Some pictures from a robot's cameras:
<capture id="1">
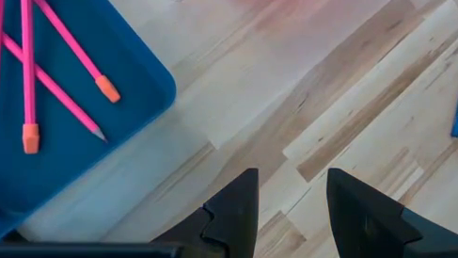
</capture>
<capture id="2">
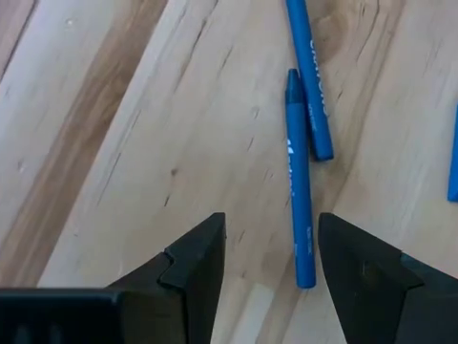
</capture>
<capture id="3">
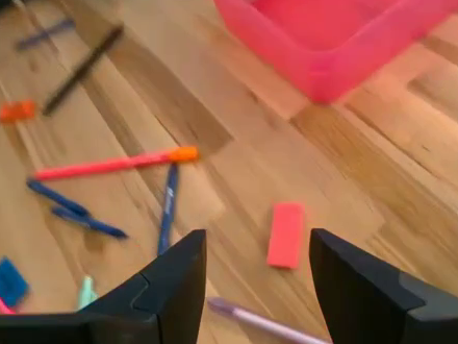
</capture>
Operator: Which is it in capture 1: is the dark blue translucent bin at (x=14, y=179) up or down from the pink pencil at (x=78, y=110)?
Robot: down
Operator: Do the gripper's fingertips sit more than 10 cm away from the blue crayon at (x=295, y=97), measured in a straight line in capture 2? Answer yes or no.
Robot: no
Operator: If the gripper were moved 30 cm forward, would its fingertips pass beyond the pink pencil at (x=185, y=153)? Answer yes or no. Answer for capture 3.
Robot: yes
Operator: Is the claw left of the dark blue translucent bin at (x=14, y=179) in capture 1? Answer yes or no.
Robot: no
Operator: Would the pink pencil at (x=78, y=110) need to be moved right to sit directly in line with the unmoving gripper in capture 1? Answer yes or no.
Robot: yes
